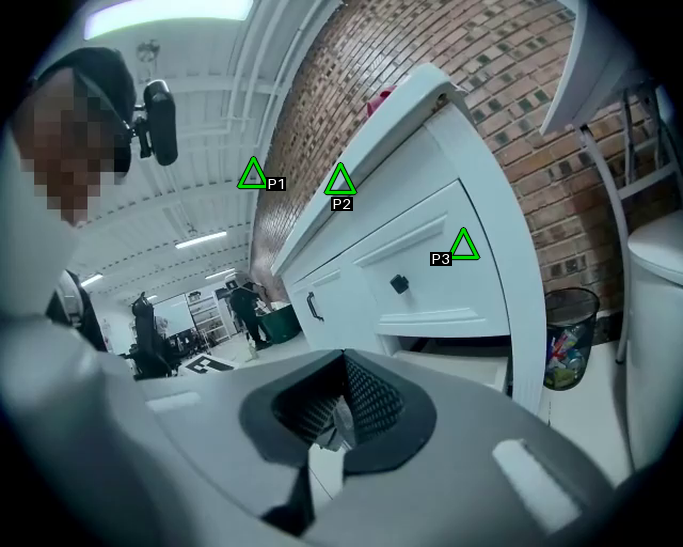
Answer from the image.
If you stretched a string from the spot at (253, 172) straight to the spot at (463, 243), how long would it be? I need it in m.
Straight line: 3.24 m.

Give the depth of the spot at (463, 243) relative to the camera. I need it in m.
0.18 m from the camera.

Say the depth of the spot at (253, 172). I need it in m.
The depth is 2.34 m.

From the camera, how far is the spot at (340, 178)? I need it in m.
It's 0.27 m away.

